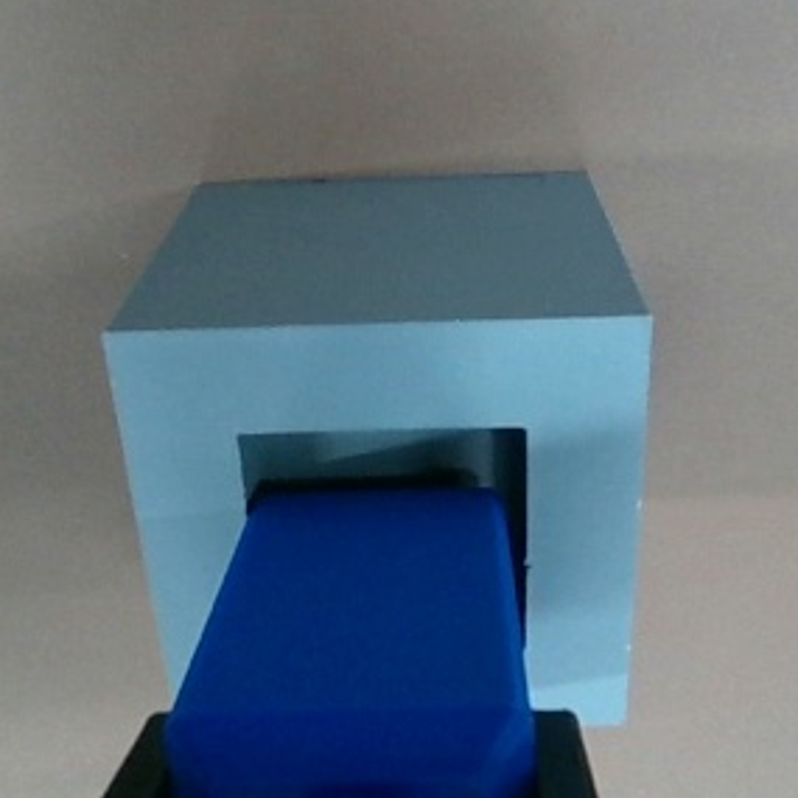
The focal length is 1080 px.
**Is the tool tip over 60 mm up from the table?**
yep

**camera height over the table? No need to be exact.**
243 mm

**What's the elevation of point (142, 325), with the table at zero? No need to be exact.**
77 mm

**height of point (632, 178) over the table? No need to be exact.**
0 mm

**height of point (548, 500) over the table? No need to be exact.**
81 mm

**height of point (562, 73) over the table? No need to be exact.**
0 mm

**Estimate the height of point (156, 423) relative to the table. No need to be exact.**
79 mm

